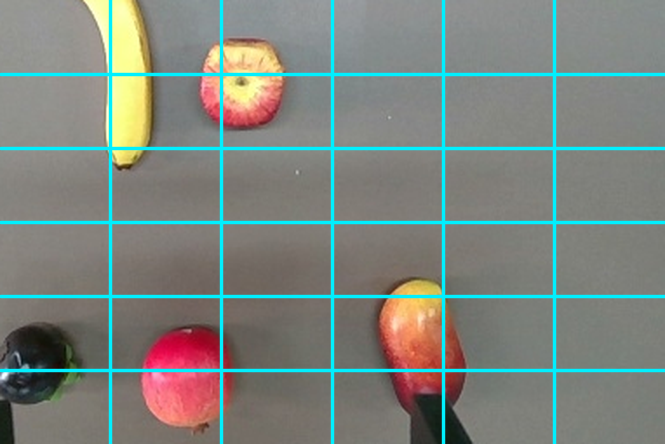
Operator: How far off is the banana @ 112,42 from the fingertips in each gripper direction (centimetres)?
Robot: left 10.3 cm, then up 11.8 cm, then forward 36.2 cm
